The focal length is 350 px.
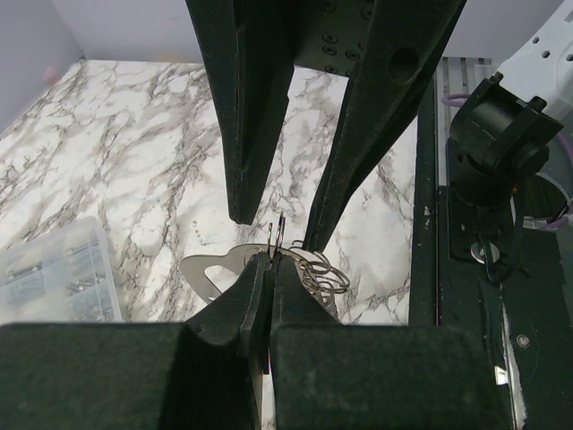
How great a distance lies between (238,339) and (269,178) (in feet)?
1.43

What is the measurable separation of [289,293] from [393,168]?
418 millimetres

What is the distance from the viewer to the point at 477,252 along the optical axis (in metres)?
0.39

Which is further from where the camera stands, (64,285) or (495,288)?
(64,285)

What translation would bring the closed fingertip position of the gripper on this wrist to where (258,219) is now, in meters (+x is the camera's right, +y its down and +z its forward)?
(-0.033, -0.018, 0.303)

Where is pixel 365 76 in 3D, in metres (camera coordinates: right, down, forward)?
(0.021, -0.040, 0.097)

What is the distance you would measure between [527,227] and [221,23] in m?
0.43

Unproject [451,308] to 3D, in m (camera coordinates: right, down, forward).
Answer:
(0.169, 0.093, 0.363)

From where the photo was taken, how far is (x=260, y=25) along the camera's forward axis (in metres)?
0.11

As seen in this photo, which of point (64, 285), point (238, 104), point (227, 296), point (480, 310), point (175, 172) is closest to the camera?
point (227, 296)

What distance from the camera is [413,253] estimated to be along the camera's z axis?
40.7cm

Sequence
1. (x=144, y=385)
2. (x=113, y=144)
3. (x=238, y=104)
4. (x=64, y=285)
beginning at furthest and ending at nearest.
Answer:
(x=113, y=144)
(x=64, y=285)
(x=238, y=104)
(x=144, y=385)

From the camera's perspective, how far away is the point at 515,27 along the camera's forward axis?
56.3 cm

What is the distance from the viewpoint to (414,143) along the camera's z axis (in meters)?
0.51

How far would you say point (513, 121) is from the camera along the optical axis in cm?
31.5

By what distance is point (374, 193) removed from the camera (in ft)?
1.51

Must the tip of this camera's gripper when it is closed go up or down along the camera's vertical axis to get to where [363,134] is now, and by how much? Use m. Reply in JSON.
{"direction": "up", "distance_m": 0.045}

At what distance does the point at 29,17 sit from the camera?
0.65 m

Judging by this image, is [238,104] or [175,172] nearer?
[238,104]

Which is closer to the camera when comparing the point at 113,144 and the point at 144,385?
the point at 144,385

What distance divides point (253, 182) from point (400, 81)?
7.0 centimetres

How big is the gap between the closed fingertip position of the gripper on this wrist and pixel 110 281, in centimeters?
29.6

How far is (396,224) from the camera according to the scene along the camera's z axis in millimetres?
429

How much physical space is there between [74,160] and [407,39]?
0.60 metres

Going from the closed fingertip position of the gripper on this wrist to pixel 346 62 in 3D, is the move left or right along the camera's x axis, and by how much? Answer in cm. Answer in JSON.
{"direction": "right", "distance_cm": 3.0}

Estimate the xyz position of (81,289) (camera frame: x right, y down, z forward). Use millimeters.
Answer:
(-232, 79, 389)

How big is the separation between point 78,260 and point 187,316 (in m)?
0.15
